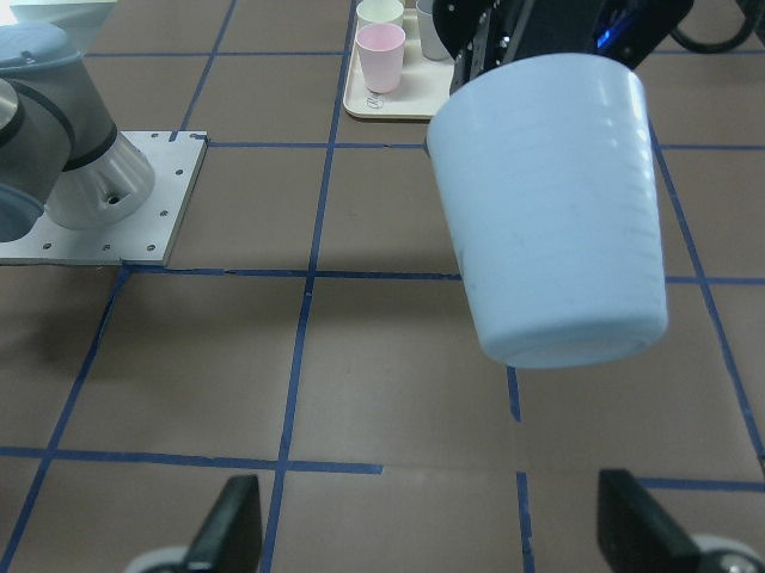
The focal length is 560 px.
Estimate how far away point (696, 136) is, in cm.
81.9
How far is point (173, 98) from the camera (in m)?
0.925
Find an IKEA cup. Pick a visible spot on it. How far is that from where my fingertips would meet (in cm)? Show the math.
Where the fingertips would meet: at (425, 486), depth: about 16.0 cm
IKEA cup: at (378, 41), depth: about 88.3 cm
Ahead = object depth - fingertip depth = 88.3 - 16.0 = 72.3 cm
Right of the fingertips: about -2.2 cm
Down from the fingertips: about -44.8 cm
Total distance = sqrt(ahead^2 + right^2 + down^2) = sqrt(72.3^2 + (-2.2)^2 + (-44.8)^2) = 85.1 cm
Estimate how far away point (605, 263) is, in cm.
15.6
